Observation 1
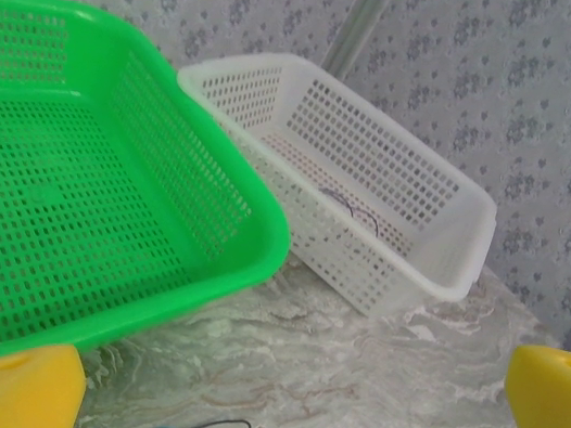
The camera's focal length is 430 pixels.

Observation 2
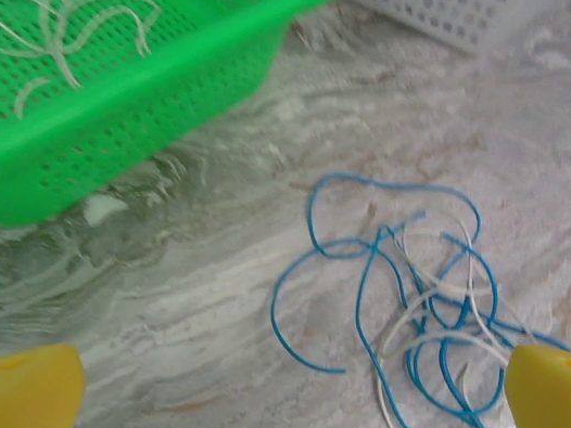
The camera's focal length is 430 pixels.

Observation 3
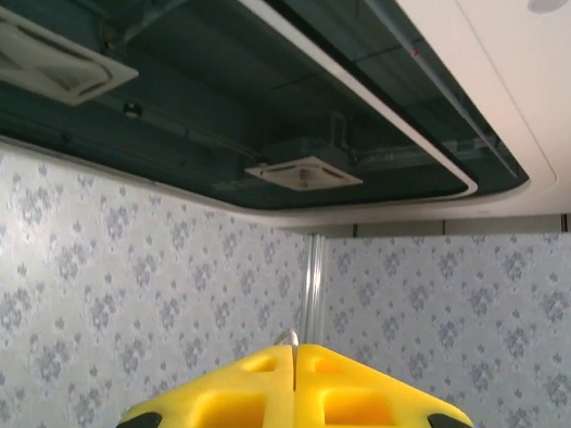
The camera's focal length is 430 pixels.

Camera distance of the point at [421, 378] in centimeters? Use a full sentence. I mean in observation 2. The point at [421, 378] has a depth from the camera of 20.6 cm.
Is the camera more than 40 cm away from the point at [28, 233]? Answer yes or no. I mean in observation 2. No
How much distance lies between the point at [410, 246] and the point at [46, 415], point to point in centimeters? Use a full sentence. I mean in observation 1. The distance of the point at [410, 246] from the point at [46, 415] is about 52.8 cm.
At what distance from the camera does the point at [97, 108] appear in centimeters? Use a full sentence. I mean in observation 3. From the lens, the point at [97, 108] is about 326.4 cm away.
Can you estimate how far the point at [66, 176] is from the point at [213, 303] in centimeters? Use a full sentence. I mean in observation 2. As the crow flies, the point at [213, 303] to the point at [66, 176] is 9.0 cm.
